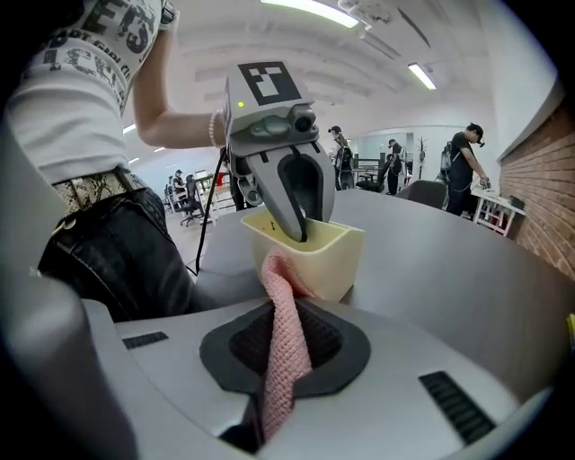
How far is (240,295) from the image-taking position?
18.2 cm

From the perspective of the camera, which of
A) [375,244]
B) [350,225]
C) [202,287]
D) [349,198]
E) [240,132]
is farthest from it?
[349,198]

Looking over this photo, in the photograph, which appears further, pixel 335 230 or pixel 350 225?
pixel 350 225

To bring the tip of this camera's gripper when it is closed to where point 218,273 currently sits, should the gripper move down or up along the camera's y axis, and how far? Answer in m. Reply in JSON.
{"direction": "down", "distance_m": 0.034}

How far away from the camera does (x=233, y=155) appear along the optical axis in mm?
122

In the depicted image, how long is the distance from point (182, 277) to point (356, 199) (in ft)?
2.248

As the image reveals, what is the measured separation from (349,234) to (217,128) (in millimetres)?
247

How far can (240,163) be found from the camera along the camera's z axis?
0.133 metres

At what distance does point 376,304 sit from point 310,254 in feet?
0.413

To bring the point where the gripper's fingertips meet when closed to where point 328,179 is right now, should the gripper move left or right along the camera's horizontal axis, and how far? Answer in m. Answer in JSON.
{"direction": "right", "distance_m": 0.051}

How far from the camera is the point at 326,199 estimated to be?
0.462ft

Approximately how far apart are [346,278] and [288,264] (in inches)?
3.17

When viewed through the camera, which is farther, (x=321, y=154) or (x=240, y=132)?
(x=321, y=154)

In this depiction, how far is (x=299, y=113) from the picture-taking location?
10.3 cm

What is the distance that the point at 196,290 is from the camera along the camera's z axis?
7.46 inches

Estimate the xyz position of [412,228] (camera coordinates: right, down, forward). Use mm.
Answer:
(336, 3, 291)

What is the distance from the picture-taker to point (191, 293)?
0.183m

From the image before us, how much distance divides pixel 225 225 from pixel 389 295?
0.497 meters

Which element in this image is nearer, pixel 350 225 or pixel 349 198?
pixel 350 225

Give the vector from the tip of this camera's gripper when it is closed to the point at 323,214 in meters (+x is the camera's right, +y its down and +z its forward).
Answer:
(0.043, -0.067, 0.032)

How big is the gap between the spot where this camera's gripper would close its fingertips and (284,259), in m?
0.027

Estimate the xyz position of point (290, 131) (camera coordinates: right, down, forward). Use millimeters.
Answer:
(2, -95, 117)

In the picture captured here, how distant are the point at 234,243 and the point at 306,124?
305mm

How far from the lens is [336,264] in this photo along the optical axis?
123mm

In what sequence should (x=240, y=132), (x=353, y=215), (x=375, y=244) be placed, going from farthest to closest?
(x=353, y=215), (x=375, y=244), (x=240, y=132)

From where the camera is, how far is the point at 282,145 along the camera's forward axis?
12.3 cm

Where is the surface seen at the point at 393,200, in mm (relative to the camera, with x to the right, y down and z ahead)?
(478, -122, 525)
